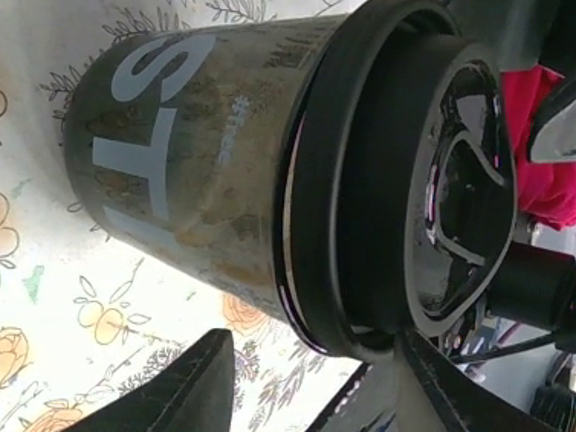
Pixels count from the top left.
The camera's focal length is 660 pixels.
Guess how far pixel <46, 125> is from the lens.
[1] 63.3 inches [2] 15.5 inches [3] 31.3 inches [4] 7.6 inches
4
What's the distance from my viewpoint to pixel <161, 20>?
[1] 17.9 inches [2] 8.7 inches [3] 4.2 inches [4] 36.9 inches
2
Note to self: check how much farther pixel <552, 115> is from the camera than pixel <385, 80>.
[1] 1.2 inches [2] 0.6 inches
1
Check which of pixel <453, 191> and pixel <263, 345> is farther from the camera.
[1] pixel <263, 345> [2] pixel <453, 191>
1
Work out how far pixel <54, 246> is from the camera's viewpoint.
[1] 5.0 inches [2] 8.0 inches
2
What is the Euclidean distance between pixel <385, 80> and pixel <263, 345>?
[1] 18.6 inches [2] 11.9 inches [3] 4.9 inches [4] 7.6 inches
4
